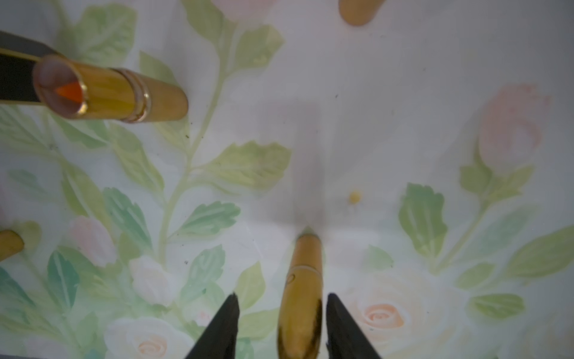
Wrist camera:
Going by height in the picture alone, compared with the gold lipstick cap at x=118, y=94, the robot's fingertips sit lower.
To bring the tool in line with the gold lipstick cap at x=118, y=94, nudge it left.
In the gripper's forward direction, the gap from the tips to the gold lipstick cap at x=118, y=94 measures 15 millimeters.
